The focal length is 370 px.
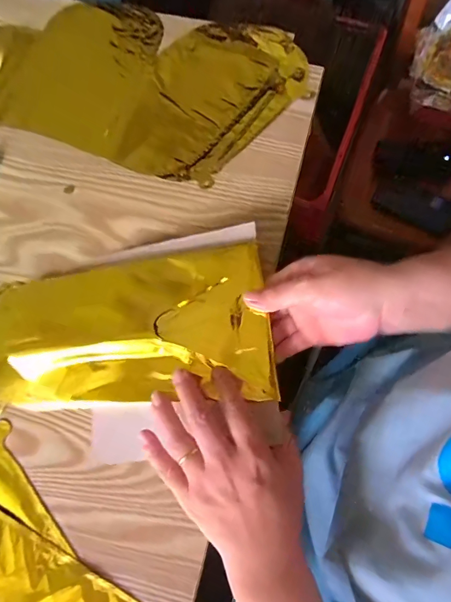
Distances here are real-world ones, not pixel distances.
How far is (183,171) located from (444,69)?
65.9cm

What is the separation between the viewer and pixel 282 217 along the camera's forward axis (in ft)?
1.23

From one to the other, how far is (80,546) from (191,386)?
159mm

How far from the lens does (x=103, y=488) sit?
30.3cm

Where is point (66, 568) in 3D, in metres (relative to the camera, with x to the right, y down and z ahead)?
(-0.125, 0.215, 0.282)

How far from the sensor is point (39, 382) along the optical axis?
330 millimetres

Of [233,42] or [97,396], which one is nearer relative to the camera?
[97,396]

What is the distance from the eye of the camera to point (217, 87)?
1.458 ft

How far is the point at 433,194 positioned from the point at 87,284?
2.492 feet

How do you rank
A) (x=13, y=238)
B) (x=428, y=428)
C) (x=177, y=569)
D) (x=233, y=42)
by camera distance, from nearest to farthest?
(x=428, y=428), (x=177, y=569), (x=13, y=238), (x=233, y=42)

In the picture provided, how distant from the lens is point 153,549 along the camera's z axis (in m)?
0.28

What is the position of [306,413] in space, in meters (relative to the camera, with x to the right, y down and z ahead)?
(0.098, 0.135, 0.412)

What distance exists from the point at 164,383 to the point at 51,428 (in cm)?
11.0

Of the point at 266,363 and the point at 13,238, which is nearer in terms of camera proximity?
the point at 266,363

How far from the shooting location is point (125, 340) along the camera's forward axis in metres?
0.32

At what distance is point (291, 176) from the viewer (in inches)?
15.48

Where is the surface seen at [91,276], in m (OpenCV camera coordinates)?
(-0.117, -0.018, 0.351)

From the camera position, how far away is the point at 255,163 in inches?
15.94

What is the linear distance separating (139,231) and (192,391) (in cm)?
18.2

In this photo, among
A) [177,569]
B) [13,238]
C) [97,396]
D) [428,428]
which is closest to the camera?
[428,428]

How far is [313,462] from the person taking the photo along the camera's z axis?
0.37m

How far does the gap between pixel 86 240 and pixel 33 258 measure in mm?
54

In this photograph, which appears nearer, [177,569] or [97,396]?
[177,569]
